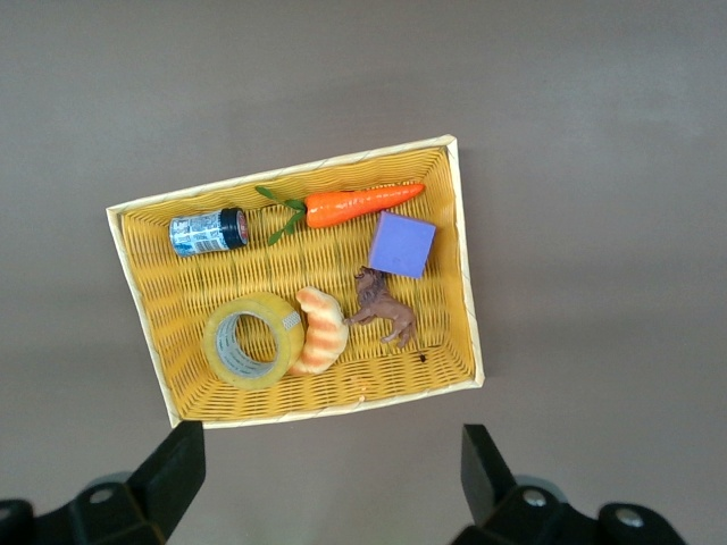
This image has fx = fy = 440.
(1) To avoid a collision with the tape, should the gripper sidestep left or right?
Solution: Right
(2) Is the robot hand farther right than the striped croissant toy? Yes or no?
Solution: Yes
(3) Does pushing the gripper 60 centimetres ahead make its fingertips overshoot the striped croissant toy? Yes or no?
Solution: Yes
